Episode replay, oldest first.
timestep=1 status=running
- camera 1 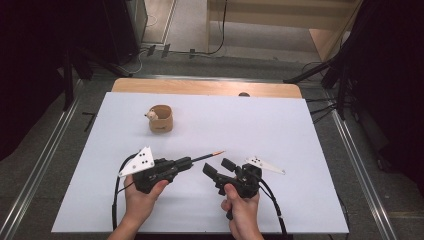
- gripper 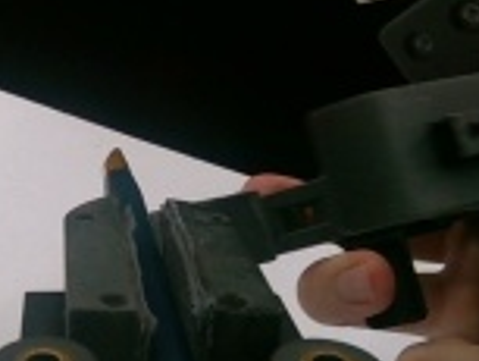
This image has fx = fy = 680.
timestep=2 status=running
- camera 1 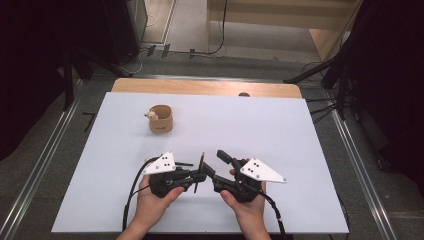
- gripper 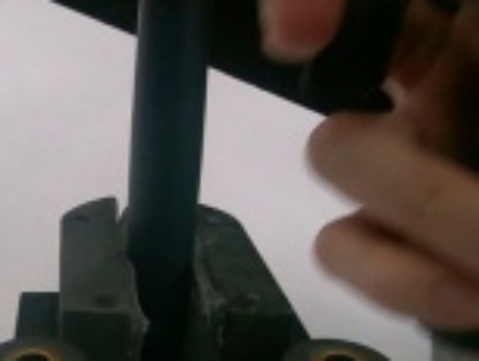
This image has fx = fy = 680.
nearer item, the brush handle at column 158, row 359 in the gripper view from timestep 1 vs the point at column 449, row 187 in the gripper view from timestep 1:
The brush handle at column 158, row 359 in the gripper view from timestep 1
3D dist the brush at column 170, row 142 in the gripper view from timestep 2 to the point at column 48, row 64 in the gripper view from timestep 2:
13.9 in
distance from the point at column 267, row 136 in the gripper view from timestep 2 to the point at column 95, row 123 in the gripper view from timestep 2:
4.6 in
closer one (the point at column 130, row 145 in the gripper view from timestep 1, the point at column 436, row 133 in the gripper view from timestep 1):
The point at column 436, row 133 in the gripper view from timestep 1
